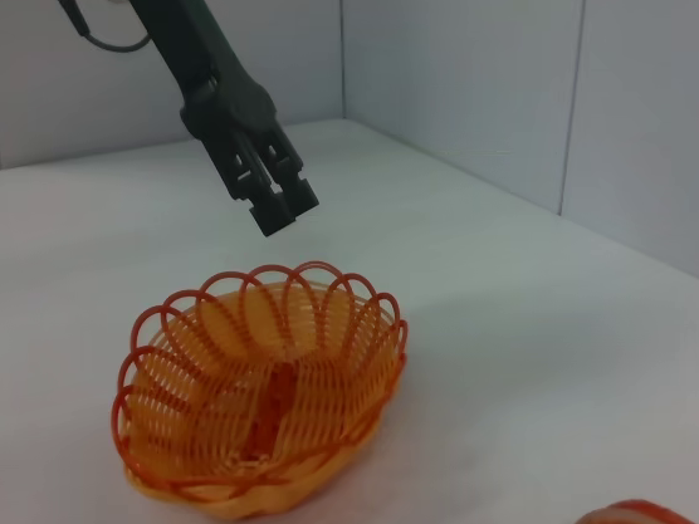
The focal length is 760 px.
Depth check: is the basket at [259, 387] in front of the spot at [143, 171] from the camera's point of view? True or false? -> True
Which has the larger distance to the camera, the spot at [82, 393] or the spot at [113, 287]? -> The spot at [113, 287]
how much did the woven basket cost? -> can't tell from the photo
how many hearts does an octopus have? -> an octopus has three hearts.
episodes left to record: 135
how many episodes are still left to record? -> 135 episodes
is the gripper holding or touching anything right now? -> it doesn't look like it's holding or touching anything.
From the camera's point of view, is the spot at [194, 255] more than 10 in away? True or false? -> True
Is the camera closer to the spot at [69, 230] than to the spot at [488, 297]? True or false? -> False
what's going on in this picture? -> a woven orange basket with a looped red rim sits on a white surface, with a black robotic arm above it and pale walls behind.
